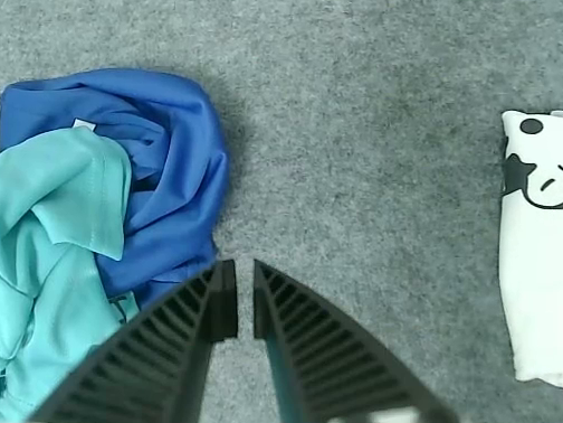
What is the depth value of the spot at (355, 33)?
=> 12.5 in
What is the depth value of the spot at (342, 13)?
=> 12.6 in
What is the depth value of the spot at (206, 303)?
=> 4.5 in
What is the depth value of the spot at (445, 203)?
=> 11.9 in
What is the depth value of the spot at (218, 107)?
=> 12.5 in
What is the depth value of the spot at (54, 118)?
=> 12.1 in
